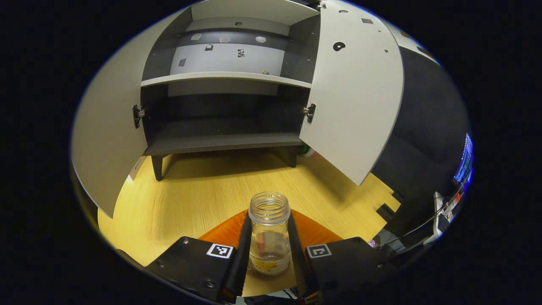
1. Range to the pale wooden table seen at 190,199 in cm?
about 26.9 centimeters
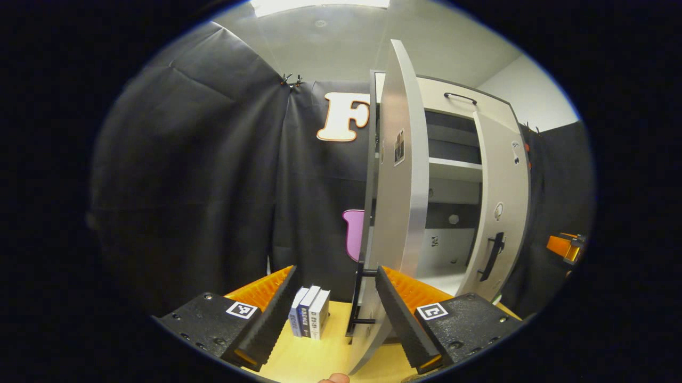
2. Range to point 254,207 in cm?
about 51.4 centimeters
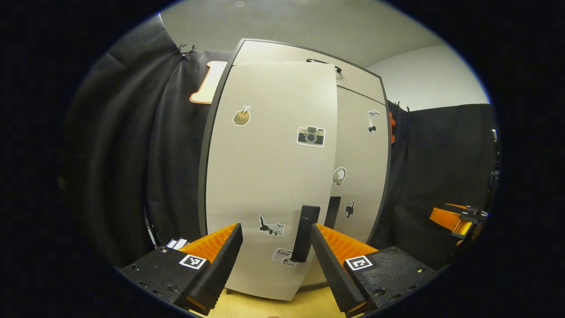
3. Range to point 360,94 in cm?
about 36.6 centimeters
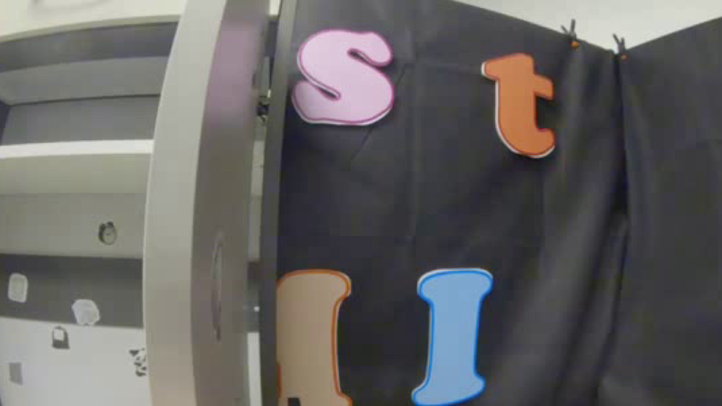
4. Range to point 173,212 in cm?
about 12.7 centimeters
